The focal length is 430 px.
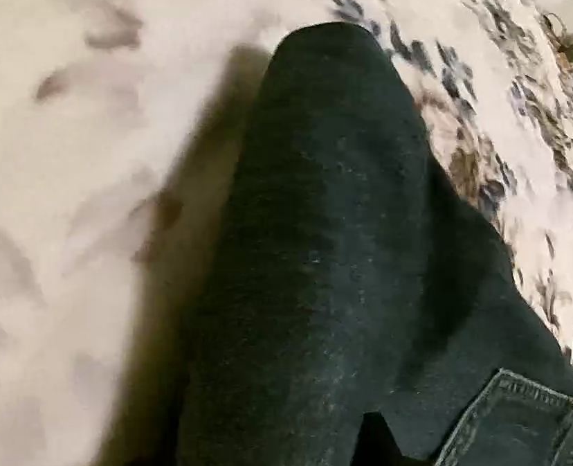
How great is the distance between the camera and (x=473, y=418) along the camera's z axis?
0.510ft

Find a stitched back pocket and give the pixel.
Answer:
(517,437)

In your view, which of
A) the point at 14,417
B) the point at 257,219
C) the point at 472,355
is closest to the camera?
the point at 14,417

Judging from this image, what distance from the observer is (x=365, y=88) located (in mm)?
125

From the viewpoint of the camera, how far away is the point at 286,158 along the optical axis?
0.108 metres

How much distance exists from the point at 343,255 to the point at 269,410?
41 millimetres

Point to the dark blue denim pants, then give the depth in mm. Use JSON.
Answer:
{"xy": [324, 284], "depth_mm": 95}

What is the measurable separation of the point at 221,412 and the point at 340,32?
0.414ft

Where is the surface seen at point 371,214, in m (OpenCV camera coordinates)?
(0.024, -0.006, 0.116)

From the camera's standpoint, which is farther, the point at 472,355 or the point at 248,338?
the point at 472,355

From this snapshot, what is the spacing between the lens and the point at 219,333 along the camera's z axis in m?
0.091

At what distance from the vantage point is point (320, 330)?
0.297 feet

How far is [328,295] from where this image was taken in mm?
95

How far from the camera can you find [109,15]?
0.106 m

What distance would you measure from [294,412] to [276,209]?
4.7cm

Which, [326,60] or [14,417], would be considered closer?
[14,417]

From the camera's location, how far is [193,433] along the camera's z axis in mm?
81

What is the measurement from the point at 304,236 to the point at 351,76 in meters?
0.059

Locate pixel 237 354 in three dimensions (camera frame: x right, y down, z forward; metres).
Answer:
(-0.010, 0.026, 0.087)
